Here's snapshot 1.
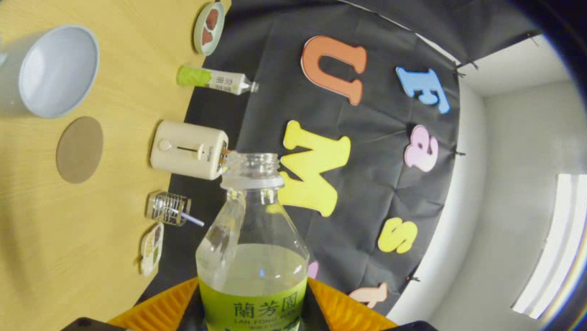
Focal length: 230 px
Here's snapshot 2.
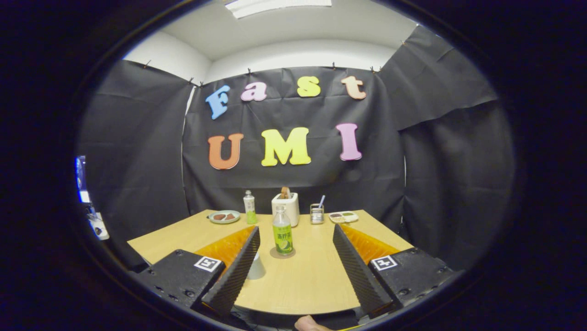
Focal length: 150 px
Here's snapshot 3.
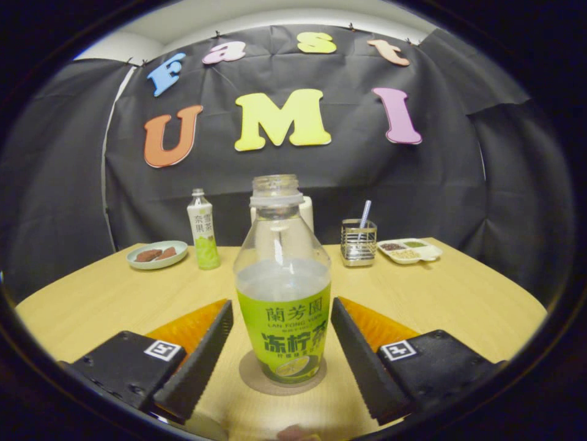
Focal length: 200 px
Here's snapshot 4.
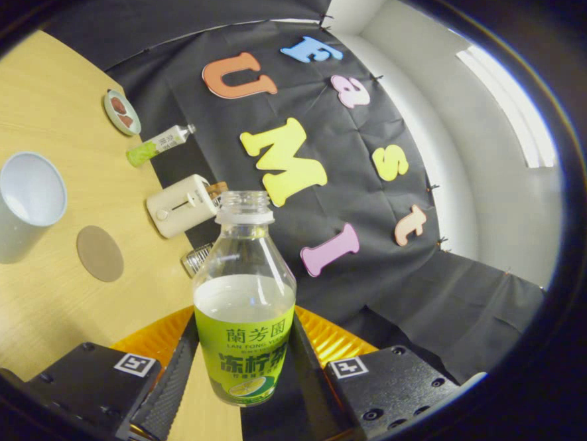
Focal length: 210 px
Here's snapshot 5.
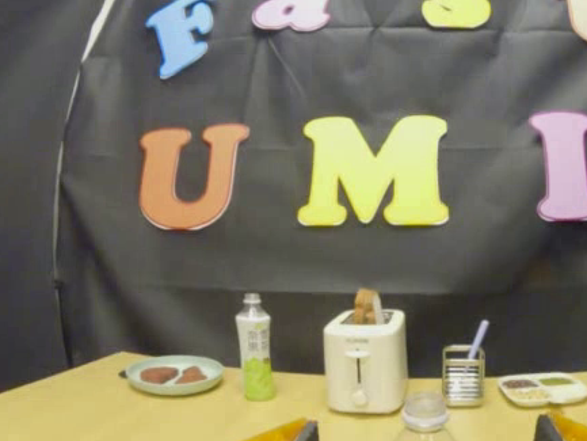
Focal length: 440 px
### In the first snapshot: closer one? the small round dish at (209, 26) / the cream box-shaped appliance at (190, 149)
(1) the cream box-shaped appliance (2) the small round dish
1

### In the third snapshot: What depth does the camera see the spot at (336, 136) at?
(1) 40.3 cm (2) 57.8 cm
2

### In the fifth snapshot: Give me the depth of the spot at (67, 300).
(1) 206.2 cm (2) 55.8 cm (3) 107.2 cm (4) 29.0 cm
3

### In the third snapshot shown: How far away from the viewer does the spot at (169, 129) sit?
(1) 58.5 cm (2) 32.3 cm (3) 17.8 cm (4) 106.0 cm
1

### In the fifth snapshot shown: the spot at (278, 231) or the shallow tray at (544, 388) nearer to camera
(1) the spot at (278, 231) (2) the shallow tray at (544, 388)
2

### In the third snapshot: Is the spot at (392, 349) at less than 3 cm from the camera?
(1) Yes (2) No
2

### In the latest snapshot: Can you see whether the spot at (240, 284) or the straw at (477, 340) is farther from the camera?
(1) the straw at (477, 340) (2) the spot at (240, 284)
2

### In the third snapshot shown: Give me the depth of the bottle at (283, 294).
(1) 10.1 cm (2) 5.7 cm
1

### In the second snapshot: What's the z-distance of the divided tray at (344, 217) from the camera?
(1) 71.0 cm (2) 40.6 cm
1

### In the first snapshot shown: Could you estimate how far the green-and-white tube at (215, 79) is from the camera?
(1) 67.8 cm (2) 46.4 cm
2

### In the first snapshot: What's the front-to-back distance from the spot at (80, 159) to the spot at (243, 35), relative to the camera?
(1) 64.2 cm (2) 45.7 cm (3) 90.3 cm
2

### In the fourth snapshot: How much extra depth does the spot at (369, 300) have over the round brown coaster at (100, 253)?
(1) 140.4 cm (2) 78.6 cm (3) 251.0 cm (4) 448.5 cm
2

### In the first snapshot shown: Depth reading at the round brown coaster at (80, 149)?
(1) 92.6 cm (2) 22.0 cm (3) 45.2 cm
2

